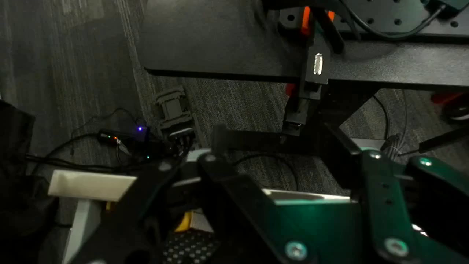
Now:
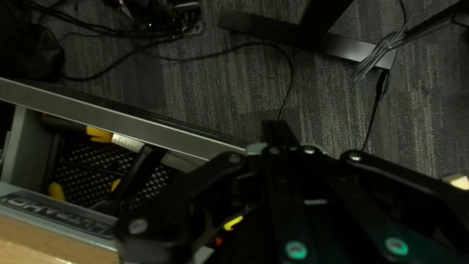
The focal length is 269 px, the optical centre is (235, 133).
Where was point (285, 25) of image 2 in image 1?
[279, 135]
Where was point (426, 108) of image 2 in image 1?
hidden
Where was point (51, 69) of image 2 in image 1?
[44, 220]
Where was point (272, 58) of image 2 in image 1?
[272, 167]
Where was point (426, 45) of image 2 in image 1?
[413, 130]
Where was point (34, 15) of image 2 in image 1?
[29, 167]
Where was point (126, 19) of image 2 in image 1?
[123, 156]
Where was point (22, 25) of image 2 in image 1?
[16, 180]
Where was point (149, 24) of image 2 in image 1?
[147, 156]
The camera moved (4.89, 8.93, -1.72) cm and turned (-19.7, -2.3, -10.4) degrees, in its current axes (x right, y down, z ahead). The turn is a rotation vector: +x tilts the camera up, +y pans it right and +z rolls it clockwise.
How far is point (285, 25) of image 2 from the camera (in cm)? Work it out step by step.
In image 1: (279, 135)
Lens distortion: small
Corrected for the turn = (279, 135) rotated by (19.7, 2.3, 10.4) degrees = (301, 49)
Parallax in y = 49 - 25 = 24 px
Pixels from centre = 49 - 133 = -84 px
Depth = (focal length · move down - pixels from centre · move ahead) / parallax = (269 · 8.93 - (-84) · (-1.72)) / 24 = (2402.17 - 144.48) / 24 = 2257.69 / 24 = 94.1 cm
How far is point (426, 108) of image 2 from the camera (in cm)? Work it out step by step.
In image 1: hidden, so can't triangulate
Depth by eye ≈ 97.0 cm
